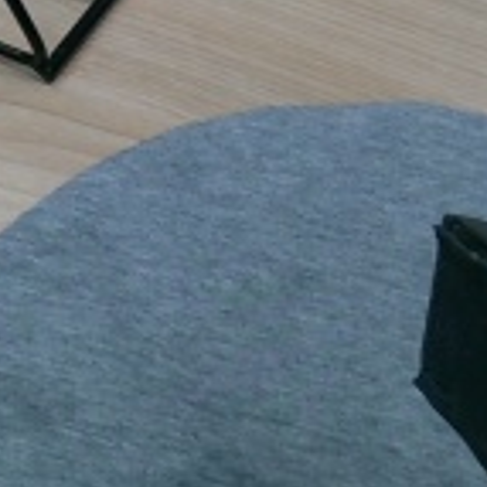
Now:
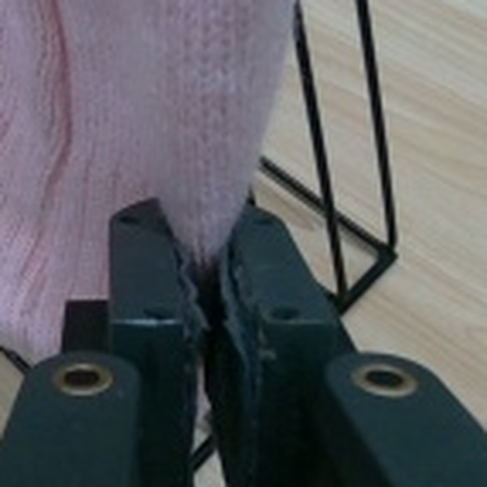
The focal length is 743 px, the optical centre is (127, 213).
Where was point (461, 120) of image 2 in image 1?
out of view
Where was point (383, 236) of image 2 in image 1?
out of view
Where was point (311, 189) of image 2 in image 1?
out of view
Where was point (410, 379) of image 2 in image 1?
on the gripper
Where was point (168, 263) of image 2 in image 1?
on the gripper
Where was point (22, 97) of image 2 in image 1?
out of view
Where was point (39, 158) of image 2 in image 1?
out of view
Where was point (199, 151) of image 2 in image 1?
out of view
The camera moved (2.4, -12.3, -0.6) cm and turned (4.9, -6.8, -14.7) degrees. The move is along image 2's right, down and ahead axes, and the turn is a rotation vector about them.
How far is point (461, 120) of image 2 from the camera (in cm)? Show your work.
Match in image 1: out of view, so can't triangulate
Depth by eye ≈ 31.4 cm
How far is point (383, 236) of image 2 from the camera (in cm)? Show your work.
Match in image 1: out of view, so can't triangulate
Depth by eye ≈ 27.7 cm
